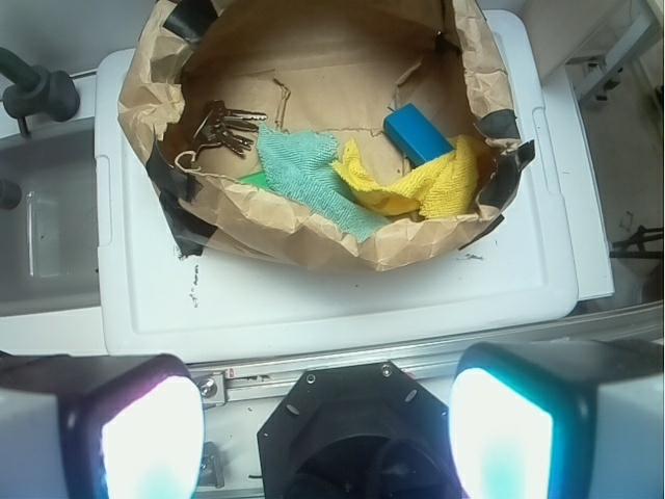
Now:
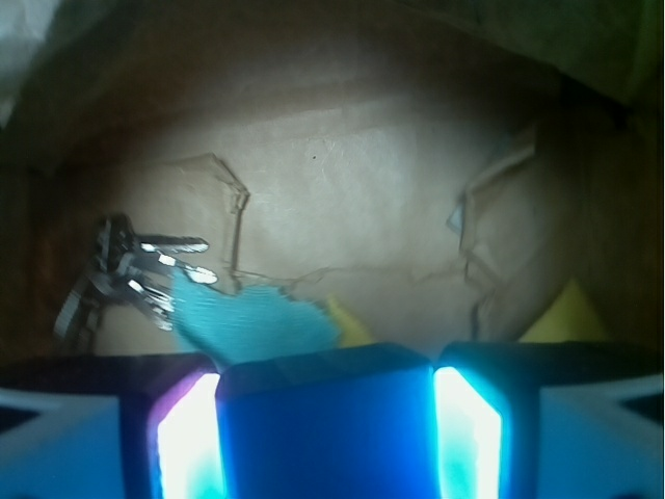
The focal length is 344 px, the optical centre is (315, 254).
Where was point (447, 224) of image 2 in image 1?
[388, 107]
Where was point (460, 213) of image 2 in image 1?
[394, 102]
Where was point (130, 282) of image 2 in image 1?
[224, 132]
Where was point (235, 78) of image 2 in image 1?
[288, 36]
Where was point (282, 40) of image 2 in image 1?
[312, 19]
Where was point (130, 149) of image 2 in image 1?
[228, 68]
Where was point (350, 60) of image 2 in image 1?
[342, 32]
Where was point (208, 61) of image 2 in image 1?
[277, 26]
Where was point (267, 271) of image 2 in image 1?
[298, 130]
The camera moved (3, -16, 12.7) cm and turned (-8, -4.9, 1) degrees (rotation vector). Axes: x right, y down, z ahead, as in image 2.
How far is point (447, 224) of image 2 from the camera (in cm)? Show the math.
In image 1: (388, 107)
Lens distortion: small
Corrected for the turn = (388, 107) rotated by (8, 4.9, -1) degrees = (423, 40)
Disparity in y = 40 − 224 = -184 px
Pixels from centre = 40 − 254 = -214 px
Depth = (focal length × move down − pixels from centre × move ahead) / disparity = (344 × (-16) − (-214) × 12.7) / (-184) = (-5504 − (-2717.8)) / (-184) = -2786.2 / (-184) = 15.1 cm
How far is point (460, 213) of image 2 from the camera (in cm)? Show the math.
In image 1: (394, 102)
Lens distortion: small
Corrected for the turn = (394, 102) rotated by (8, 4.9, -1) degrees = (430, 34)
Disparity in y = 34 − 213 = -179 px
Pixels from centre = 34 − 254 = -220 px
Depth = (focal length × move down − pixels from centre × move ahead) / disparity = (344 × (-16) − (-220) × 12.7) / (-179) = (-5504 − (-2794)) / (-179) = -2710 / (-179) = 15.1 cm
